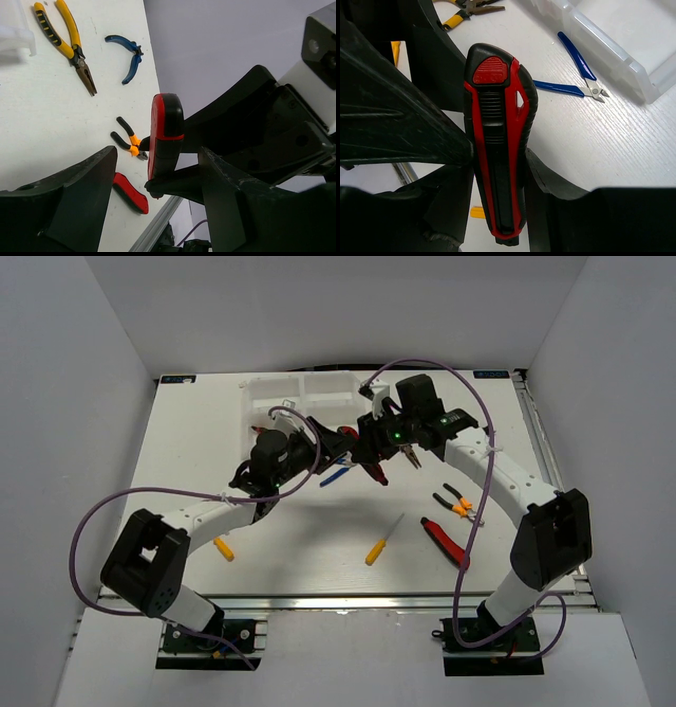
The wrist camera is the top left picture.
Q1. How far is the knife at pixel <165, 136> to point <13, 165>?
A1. 0.232 m

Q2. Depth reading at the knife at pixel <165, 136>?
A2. 0.117 m

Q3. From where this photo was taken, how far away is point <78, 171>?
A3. 0.093 m

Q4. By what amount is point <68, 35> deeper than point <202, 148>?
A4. 0.216 m

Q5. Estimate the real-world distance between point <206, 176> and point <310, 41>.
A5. 0.122 m

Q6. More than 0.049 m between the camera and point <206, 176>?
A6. yep

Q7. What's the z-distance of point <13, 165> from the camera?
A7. 0.250 m

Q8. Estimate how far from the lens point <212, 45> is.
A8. 0.669 m

